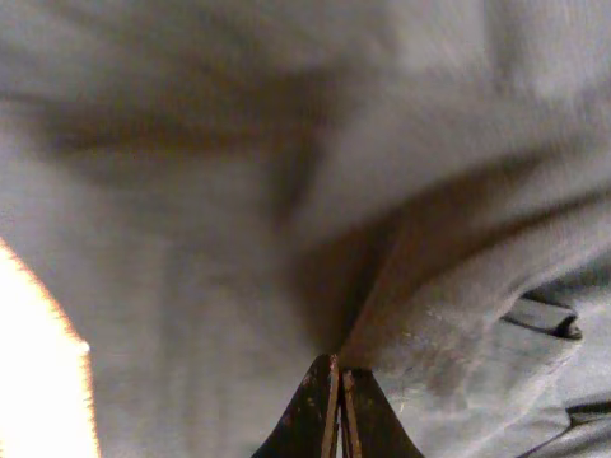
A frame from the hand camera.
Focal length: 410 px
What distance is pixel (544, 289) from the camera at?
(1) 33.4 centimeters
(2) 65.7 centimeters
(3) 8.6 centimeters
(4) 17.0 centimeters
(4) 17.0 centimeters
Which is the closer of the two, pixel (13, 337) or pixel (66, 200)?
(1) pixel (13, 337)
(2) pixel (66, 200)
(2) pixel (66, 200)
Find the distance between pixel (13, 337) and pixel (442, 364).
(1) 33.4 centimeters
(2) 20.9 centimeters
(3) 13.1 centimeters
(2) 20.9 centimeters
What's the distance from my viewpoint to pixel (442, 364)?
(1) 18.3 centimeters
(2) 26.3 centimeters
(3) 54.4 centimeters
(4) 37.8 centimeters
(1) 18.3 centimeters
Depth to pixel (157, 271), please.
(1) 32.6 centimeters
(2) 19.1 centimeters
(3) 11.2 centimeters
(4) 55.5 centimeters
(2) 19.1 centimeters
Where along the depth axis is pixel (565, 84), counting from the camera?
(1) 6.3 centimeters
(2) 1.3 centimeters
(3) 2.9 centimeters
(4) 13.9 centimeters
(4) 13.9 centimeters
